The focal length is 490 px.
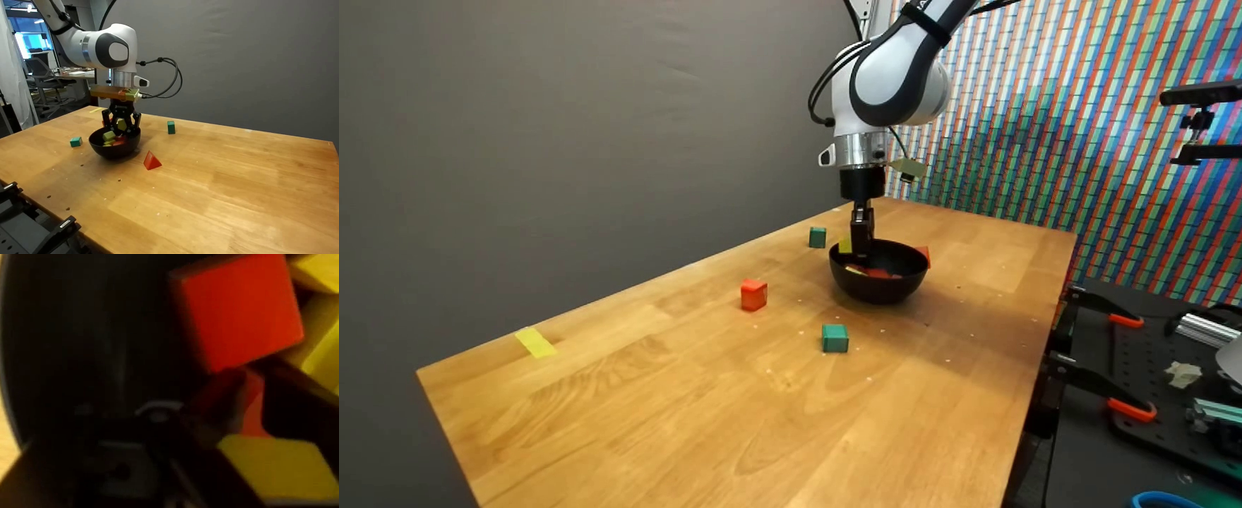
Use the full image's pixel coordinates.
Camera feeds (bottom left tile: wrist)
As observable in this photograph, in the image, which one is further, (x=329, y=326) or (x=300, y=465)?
(x=329, y=326)

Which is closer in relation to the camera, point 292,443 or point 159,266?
point 292,443

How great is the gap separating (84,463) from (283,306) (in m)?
0.090

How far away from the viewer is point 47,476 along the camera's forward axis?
100mm

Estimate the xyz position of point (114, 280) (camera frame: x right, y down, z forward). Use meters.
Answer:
(-0.019, -0.036, 0.172)

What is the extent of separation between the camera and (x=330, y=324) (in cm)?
16.8

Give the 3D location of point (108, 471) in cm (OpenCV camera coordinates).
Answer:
(-1.3, 1.9, 10.4)

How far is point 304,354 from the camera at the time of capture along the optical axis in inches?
6.70

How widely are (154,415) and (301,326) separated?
7.0 centimetres

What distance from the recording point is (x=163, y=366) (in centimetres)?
18.9

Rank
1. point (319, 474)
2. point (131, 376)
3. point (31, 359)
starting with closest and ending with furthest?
1. point (319, 474)
2. point (31, 359)
3. point (131, 376)

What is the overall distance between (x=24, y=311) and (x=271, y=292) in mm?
78

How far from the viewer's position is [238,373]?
154 mm

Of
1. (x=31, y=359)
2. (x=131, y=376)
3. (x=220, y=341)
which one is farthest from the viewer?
(x=131, y=376)

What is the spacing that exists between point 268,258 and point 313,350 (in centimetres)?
3.6

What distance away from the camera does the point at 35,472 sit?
0.101 m

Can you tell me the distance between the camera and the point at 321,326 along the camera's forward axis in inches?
6.73

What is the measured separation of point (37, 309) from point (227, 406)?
61 millimetres

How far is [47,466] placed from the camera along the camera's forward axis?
10.3cm

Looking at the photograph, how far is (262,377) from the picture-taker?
168 mm

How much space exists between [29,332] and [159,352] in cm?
6.1

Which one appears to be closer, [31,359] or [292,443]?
[292,443]

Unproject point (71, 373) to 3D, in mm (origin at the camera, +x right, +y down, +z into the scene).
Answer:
(-32, -3, 160)
